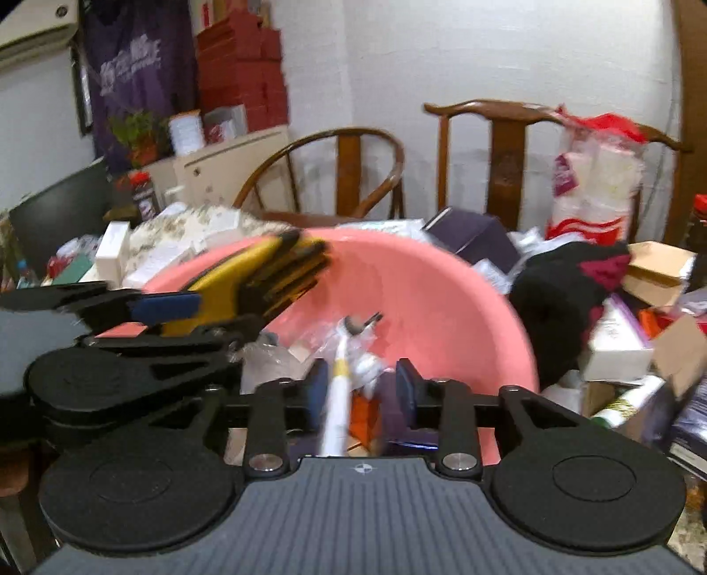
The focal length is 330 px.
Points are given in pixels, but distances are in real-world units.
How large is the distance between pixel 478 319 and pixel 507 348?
40 mm

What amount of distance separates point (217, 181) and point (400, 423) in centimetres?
123.5

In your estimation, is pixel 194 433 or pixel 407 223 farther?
pixel 407 223

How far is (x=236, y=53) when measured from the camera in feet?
3.507

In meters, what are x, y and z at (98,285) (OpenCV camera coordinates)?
(-0.161, 0.001, 0.151)

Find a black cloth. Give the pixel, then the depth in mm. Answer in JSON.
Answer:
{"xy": [560, 300], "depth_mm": 186}

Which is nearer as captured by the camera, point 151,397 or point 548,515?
point 548,515

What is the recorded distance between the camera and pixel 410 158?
1352mm

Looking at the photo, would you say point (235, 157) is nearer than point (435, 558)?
No

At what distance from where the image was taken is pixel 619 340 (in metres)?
0.198

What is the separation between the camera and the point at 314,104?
141.6cm

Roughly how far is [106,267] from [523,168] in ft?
3.362

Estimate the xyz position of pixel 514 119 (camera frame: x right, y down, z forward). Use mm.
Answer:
(416, -456, 762)

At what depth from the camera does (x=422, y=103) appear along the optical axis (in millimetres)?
1198

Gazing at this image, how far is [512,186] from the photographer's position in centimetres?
86.2

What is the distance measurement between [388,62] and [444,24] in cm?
30.3

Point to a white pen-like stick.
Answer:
(337, 407)

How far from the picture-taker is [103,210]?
3.115 feet

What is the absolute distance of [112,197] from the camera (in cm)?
90.6
